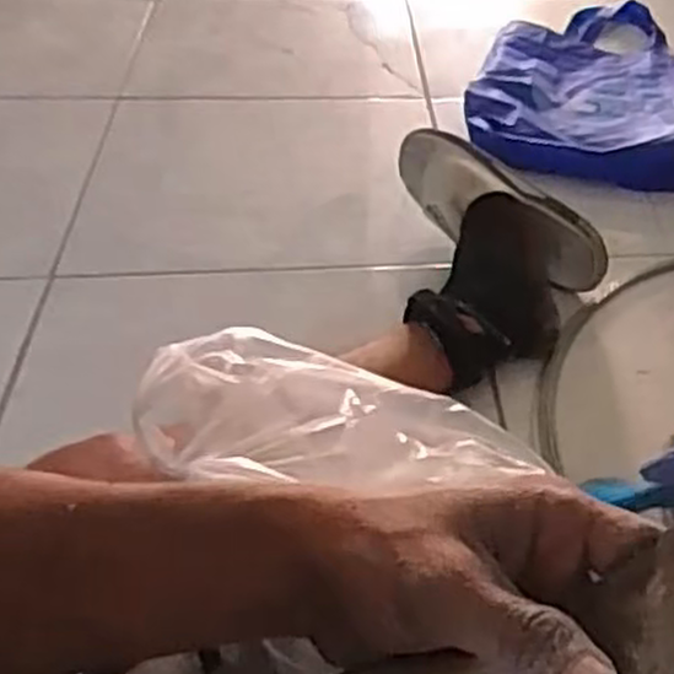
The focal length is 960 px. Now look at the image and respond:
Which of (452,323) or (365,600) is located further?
(452,323)

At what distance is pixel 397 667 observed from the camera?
30.2 cm

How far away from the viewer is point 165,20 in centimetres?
159.8

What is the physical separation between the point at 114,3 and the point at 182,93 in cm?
41.4

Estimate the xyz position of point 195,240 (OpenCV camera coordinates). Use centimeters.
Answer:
(-14.3, -10.5, 103.9)

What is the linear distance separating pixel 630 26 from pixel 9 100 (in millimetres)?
945

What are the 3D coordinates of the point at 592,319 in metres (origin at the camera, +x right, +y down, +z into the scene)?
(0.252, -0.018, 0.919)

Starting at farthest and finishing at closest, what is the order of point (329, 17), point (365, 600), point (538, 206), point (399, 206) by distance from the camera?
point (329, 17), point (399, 206), point (538, 206), point (365, 600)

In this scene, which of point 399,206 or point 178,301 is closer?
point 178,301

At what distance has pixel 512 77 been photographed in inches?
51.64

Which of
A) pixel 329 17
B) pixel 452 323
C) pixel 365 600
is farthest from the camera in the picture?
pixel 329 17

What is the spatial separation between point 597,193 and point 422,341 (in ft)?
1.407

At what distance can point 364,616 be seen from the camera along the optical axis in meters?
0.288

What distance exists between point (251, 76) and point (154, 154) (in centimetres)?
26.7

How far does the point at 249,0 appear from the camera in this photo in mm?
1642

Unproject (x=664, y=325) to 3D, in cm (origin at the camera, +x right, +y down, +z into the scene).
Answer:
(31.2, -1.1, 87.7)

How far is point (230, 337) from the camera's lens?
61.2 centimetres

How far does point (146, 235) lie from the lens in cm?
104.4

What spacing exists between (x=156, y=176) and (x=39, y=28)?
56.7cm

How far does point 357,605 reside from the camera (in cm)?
28.9

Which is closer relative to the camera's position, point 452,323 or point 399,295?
point 452,323

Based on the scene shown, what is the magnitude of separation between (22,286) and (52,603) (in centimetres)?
68.9

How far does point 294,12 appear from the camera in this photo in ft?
5.305
